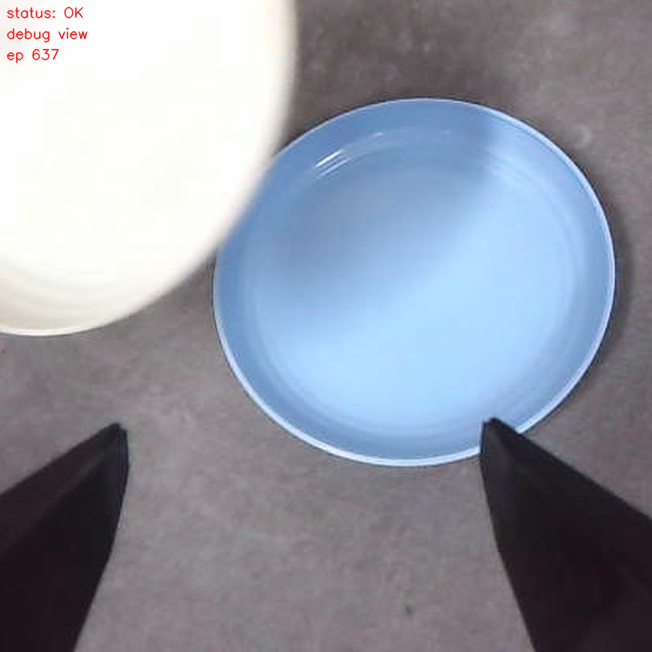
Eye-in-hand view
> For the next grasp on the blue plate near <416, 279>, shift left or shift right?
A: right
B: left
A
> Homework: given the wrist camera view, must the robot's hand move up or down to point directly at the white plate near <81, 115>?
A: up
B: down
A
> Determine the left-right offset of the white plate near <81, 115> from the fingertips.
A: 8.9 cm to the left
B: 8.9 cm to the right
A
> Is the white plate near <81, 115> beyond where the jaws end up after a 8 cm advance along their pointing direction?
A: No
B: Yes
B
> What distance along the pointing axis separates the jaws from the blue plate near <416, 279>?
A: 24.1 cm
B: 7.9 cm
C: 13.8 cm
A
